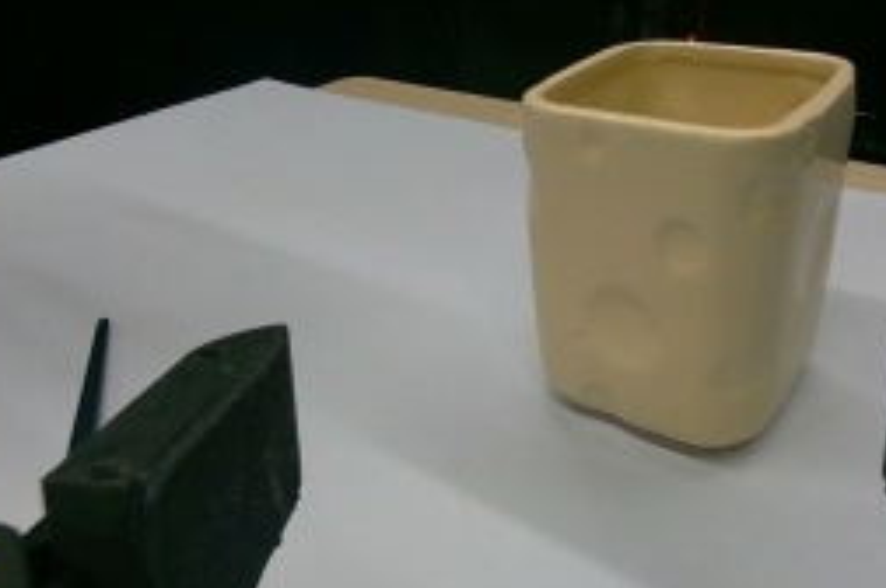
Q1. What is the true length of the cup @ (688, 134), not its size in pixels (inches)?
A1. I'd put the cup @ (688, 134) at 5.3 in.

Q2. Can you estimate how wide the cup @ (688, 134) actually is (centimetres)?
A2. roughly 9.5 cm

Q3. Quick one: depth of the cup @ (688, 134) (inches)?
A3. Estimated at 7.5 in.

